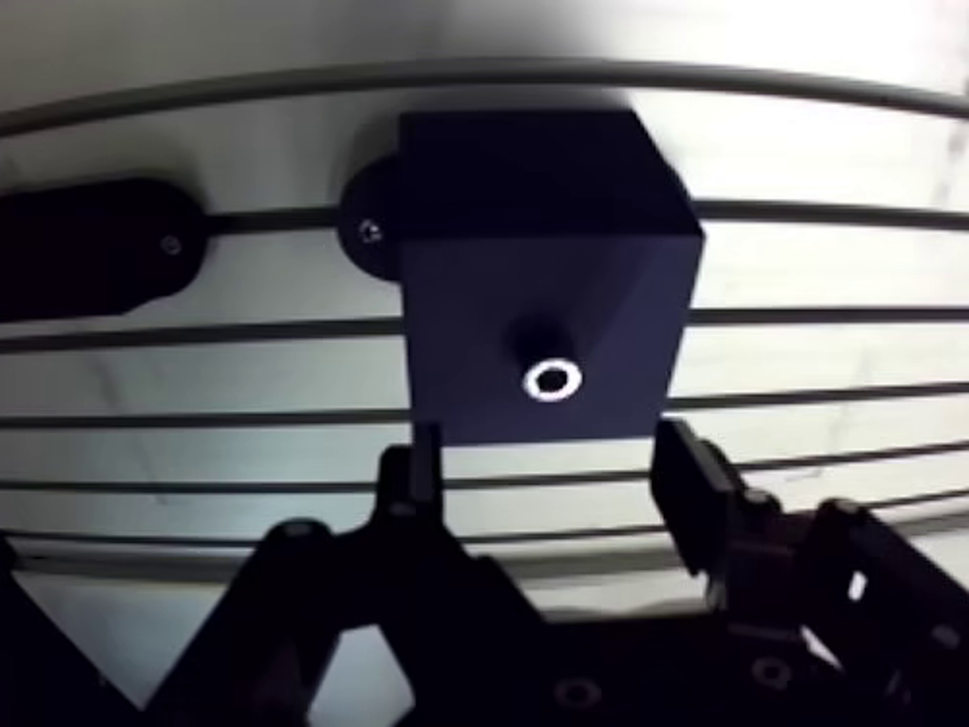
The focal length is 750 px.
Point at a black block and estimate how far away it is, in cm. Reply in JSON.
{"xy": [542, 252], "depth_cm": 17.2}
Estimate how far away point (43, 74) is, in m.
0.202
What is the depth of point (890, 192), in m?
0.230
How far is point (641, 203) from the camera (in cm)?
17.7
